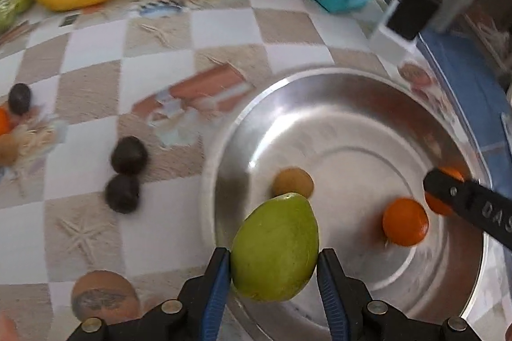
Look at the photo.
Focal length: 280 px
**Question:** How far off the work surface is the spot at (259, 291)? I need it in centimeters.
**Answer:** 6.9

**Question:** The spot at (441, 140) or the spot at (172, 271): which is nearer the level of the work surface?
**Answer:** spot at (172, 271)

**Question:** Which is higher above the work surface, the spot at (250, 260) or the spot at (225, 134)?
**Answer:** spot at (250, 260)

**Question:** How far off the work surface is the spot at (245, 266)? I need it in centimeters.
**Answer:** 7.0

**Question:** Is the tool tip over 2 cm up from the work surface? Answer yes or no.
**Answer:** Yes

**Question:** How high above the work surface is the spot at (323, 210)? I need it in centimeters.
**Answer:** 0.0

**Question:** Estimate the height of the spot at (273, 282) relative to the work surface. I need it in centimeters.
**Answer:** 7.3

